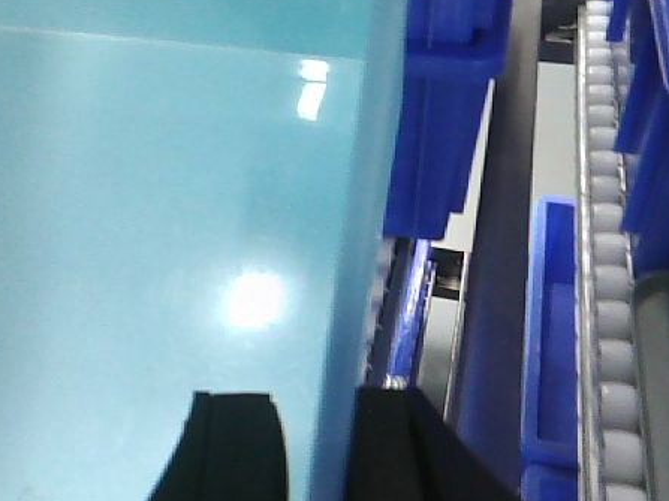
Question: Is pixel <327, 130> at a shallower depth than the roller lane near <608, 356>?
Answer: Yes.

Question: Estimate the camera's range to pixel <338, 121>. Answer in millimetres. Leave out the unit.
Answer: 241

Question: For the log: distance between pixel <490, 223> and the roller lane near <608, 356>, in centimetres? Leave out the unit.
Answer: 12.9

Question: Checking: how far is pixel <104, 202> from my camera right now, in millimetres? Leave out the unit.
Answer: 224

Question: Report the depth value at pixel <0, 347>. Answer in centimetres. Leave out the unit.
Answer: 22.0

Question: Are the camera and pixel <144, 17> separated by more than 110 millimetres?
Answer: Yes.

